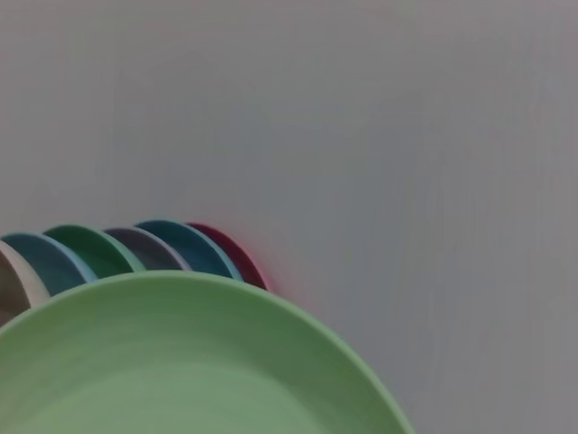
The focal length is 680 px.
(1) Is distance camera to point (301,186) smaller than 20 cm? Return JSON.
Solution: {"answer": false}
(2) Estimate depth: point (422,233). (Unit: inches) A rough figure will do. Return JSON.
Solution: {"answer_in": 17}
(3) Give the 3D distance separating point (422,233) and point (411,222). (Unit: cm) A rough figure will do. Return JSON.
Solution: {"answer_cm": 1}
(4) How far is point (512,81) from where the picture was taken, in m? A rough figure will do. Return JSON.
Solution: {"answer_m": 0.41}
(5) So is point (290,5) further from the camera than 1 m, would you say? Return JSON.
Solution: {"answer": false}
